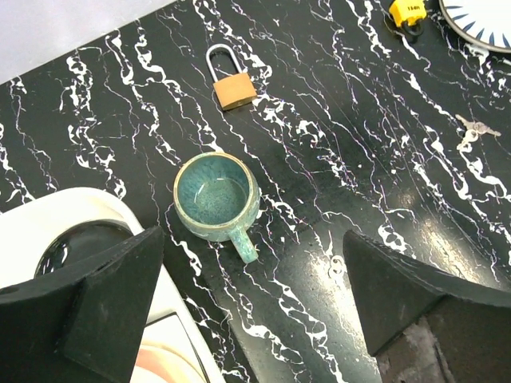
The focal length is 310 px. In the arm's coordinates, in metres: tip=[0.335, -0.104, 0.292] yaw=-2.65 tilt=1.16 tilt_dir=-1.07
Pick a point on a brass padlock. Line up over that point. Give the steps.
Brass padlock: pixel (235, 91)
Where the gripper would land: (258, 270)
Offset right in the picture ≈ -0.036 m
Offset up in the picture ≈ 0.261 m
Picture right, in the arm's axes = (cos(yaw), sin(yaw)) = (cos(-2.65), sin(-2.65)) = (-0.882, -0.472)
Picture up, in the arm's axes = (-sin(yaw), cos(yaw)) = (0.472, -0.882)
Move = offset right × picture right + offset up × picture up = -0.036 × (-0.882, -0.472) + 0.261 × (0.472, -0.882) = (0.155, -0.213) m
New position = tip + move = (0.335, -0.104) + (0.155, -0.213) = (0.490, -0.317) m
Length of the move = √(0.155² + (-0.213)²) = 0.263 m
Already lined up (within 0.02 m)? 0.263 ≥ 0.02, so no
